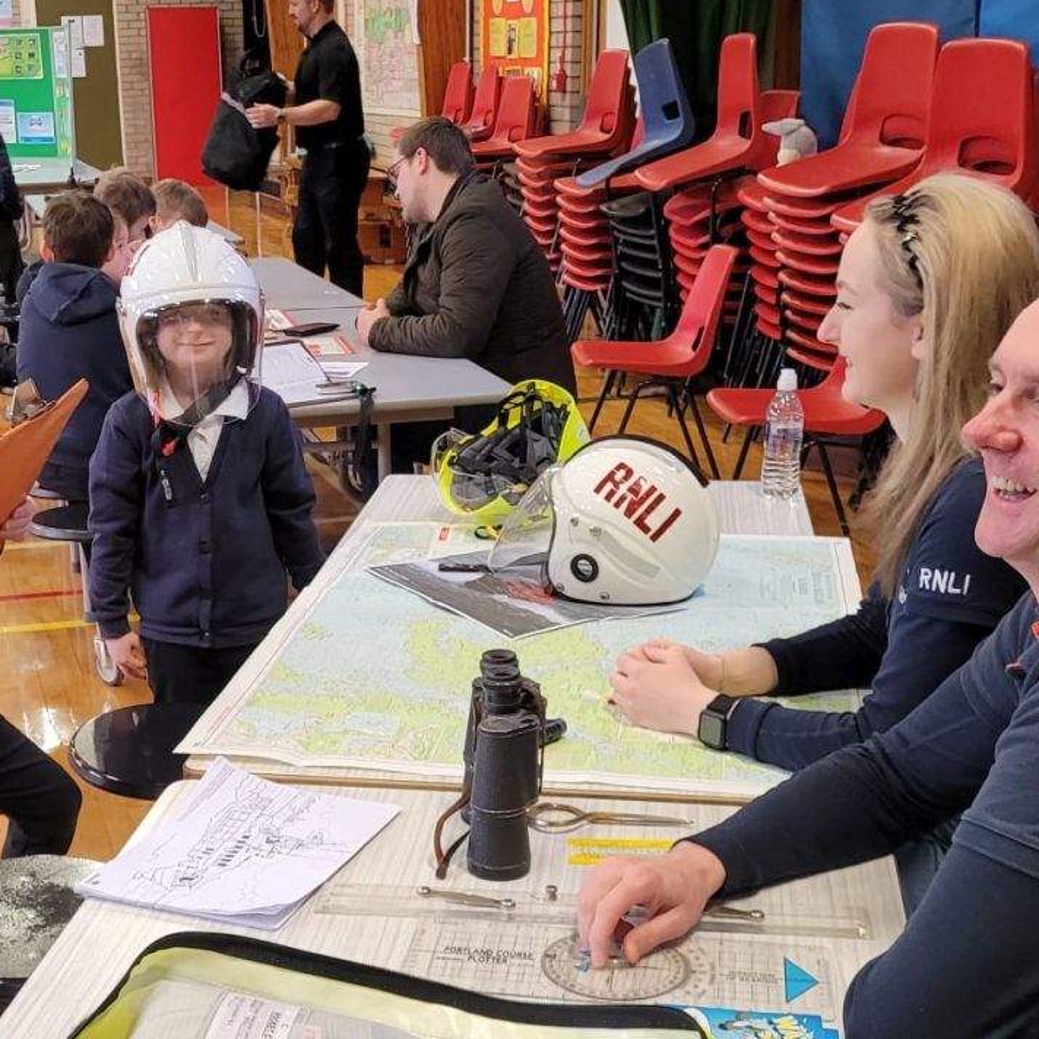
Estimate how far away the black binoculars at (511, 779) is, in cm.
148.7
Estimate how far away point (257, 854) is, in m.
1.56
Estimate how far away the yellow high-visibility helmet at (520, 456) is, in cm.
268.4
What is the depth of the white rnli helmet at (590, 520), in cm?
220.7
